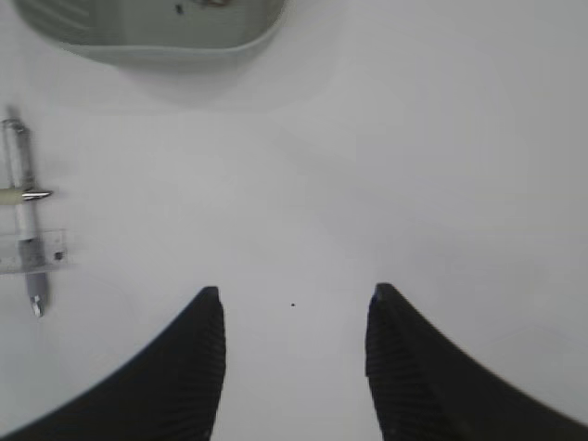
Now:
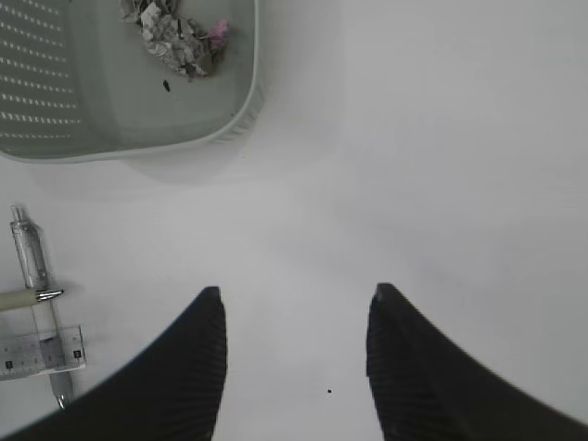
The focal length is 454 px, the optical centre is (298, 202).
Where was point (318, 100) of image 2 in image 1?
[320, 46]
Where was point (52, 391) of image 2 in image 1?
[27, 291]
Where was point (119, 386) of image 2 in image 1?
on the gripper
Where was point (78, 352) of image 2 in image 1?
[59, 254]
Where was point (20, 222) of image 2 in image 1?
[13, 122]
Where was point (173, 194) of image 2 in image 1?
[173, 114]
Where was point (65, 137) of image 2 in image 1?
[77, 38]
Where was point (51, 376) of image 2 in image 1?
[28, 276]
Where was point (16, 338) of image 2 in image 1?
out of view
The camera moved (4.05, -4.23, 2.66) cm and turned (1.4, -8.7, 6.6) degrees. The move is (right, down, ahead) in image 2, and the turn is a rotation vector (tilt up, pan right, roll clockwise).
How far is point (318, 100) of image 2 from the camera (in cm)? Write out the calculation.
Match in image 1: (320, 46)
Lens distortion: small
Without the rotation = (320, 46) rotated by (-1.4, 8.7, -6.6) degrees = (372, 50)
Parallax in x = 372 - 318 = 54 px
Pixels from centre = 372 - 298 = 74 px
Depth = (focal length * move right - pixels from centre * move ahead) / parallax = (454 * 4.05 - 74 * 2.66) / 54 = (1838.7 - 196.84) / 54 = 1641.86 / 54 = 30.4 cm
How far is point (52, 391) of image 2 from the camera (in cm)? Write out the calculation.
Match in image 1: (27, 291)
Lens distortion: small
Without the rotation = (27, 291) rotated by (-1.4, 8.7, -6.6) degrees = (123, 321)
Parallax in x = 123 - 52 = 71 px
Pixels from centre = 123 - 298 = -175 px
Depth = (focal length * move right - pixels from centre * move ahead) / parallax = (454 * 4.05 - (-175) * 2.66) / 71 = (1838.7 - (-465.5)) / 71 = 2304.2 / 71 = 32.5 cm
